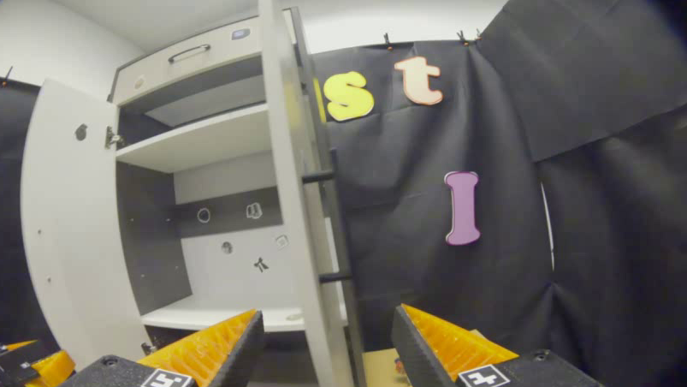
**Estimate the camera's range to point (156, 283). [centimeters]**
56.0 cm.

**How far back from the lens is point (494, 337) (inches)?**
35.9 in.

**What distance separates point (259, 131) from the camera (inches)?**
22.8 in.

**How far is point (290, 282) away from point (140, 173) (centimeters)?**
53.7 cm.

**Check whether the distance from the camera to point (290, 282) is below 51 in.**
Yes.

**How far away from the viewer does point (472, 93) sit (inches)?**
39.1 in.

